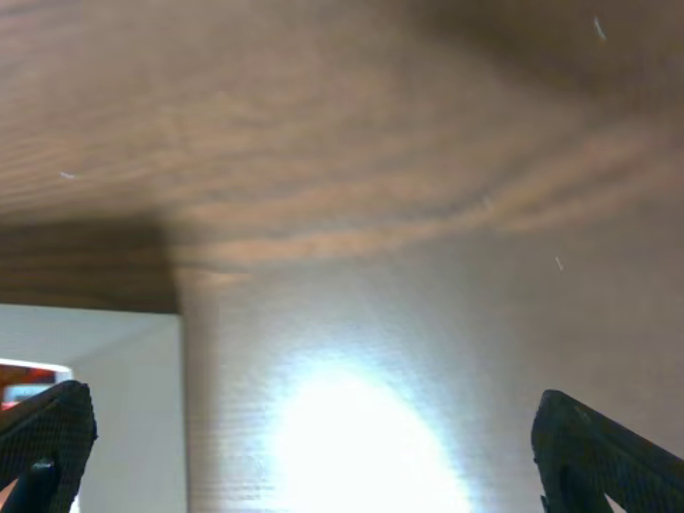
Question: Does the camera see the spot at (111, 349) from a shorter distance than the spot at (126, 184)? Reply YES or NO.
Answer: YES

Question: How far is the spot at (87, 64) from where the picture was taken, in cm?
Answer: I'd estimate 28.6 centimetres.

Question: The spot at (673, 378): more than 18 centimetres from the lens or not? Reply YES or NO.
Answer: YES

Question: How far away from the viewer does the spot at (175, 46) sit, in cm?
Answer: Roughly 27.4 centimetres.

Question: what is distance of the spot at (180, 70) to the camera
Give it in cm.
Answer: 27.5 centimetres from the camera.

Question: Calculate the distance from the spot at (384, 144) to the spot at (87, 64). Give it in cm.
Answer: It's about 20.0 centimetres.

Question: Estimate the real-world distance between the spot at (175, 46) and the spot at (180, 70). Give it in cm.
Answer: ~1.5 centimetres

Question: Depth estimate for the spot at (384, 144), please. Give it in cm.
Answer: It's roughly 25.8 centimetres from the lens.

